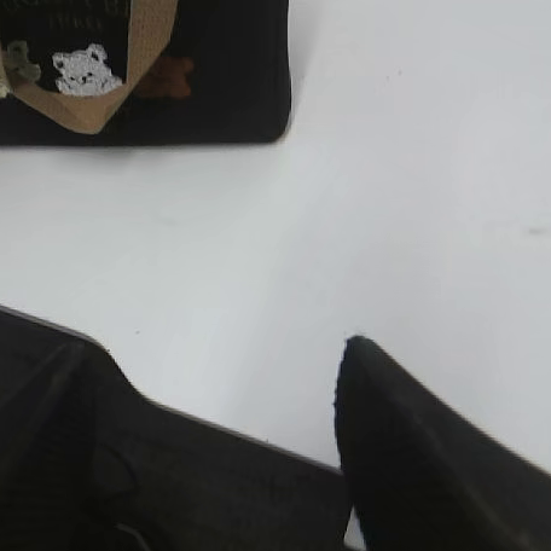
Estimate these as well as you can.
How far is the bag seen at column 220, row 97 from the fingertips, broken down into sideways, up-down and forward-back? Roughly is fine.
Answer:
Approximately 0.01 meters to the right, 0.02 meters up and 0.28 meters forward.
